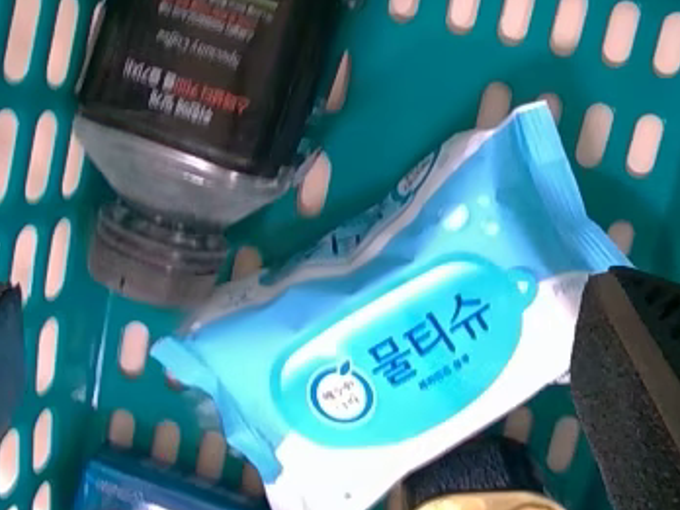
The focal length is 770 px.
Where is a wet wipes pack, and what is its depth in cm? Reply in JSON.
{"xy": [358, 360], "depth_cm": 22.1}
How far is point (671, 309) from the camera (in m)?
0.104
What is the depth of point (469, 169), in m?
0.218
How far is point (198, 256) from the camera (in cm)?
22.9
